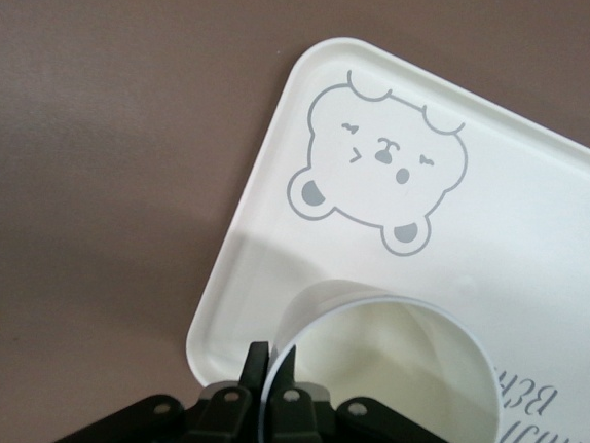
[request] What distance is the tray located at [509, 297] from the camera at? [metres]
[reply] 0.255 m
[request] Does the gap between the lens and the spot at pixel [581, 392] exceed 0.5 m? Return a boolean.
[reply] False
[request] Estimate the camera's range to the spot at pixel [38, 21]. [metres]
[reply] 0.220 m
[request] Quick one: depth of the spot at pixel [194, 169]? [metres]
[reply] 0.234 m
